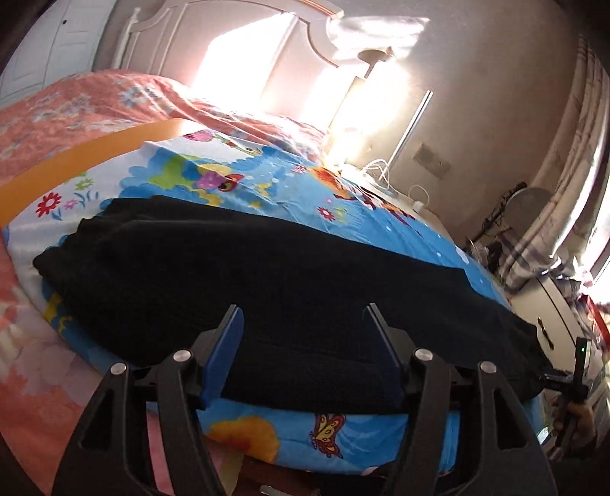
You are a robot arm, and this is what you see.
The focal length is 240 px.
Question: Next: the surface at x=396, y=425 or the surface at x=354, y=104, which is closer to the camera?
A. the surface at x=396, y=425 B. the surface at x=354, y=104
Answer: A

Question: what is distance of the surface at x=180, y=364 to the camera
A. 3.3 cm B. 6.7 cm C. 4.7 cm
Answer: B

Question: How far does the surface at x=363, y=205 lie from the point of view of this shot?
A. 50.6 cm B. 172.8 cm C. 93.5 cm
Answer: A

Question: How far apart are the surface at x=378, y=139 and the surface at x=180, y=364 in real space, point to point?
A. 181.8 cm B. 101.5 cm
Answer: B

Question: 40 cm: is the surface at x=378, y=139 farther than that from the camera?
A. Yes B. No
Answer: A

